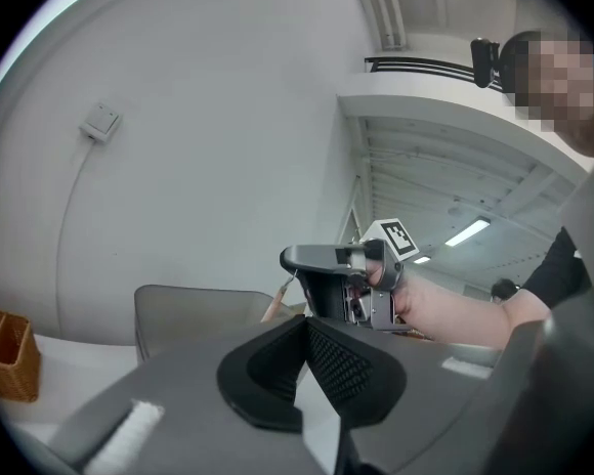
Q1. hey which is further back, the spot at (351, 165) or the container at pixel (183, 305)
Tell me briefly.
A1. The spot at (351, 165).

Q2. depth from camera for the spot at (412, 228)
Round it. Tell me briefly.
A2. I'd estimate 297 cm.

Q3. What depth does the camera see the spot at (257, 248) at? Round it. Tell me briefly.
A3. That's 79 cm.

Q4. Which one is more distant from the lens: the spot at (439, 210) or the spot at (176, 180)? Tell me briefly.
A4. The spot at (439, 210) is farther.

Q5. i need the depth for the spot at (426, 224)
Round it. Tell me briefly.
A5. It's roughly 253 cm from the lens.

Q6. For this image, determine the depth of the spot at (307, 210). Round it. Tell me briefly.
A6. Roughly 112 cm from the viewpoint.

